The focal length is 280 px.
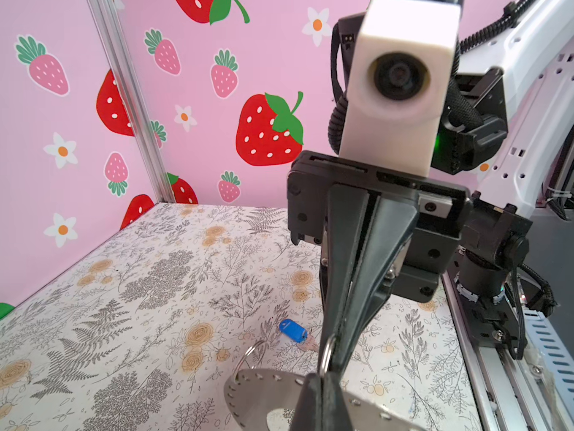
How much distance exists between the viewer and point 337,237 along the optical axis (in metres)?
0.131

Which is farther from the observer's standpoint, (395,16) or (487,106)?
(487,106)

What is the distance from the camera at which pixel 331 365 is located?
105 millimetres

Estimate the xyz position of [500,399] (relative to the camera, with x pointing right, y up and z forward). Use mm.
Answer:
(246, -198, 289)

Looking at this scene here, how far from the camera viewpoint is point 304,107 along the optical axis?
0.671 meters

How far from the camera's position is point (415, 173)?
15.2 cm

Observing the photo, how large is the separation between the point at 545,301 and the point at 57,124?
0.924 meters

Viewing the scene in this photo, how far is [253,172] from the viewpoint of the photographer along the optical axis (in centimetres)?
78.7

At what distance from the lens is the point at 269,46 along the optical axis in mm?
635

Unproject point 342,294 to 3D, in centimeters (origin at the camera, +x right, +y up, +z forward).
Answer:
(2.4, -3.1, 11.6)

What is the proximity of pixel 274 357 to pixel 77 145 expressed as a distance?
0.600 m

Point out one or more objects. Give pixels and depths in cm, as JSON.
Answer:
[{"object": "tabletop", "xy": [104, 309], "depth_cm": 50.2}]

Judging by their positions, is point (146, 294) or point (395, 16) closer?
point (395, 16)

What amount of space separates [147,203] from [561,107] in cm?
89.8

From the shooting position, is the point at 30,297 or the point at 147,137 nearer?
the point at 30,297

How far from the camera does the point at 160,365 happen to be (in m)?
0.398

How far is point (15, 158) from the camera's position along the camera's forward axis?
566 millimetres

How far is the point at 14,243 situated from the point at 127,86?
1.316 ft
